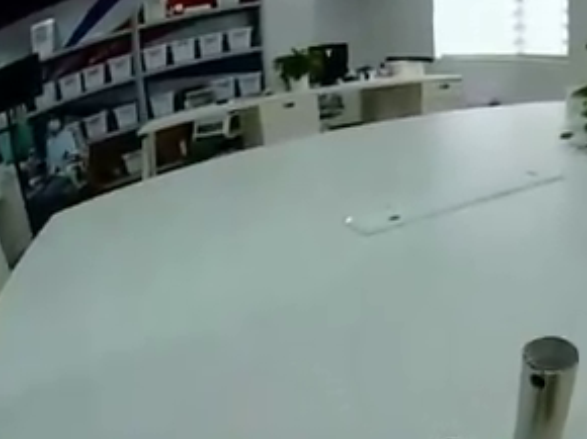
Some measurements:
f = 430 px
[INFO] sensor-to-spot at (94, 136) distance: 459.4 cm
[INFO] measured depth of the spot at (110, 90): 454.4 cm
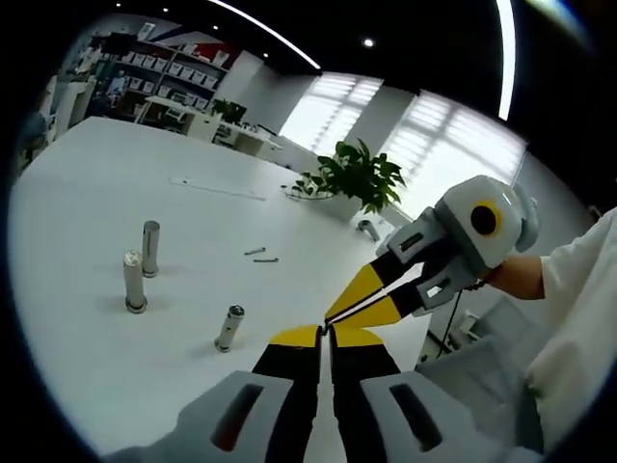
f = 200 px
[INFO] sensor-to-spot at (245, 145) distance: 320.9 cm
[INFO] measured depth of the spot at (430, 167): 216.7 cm
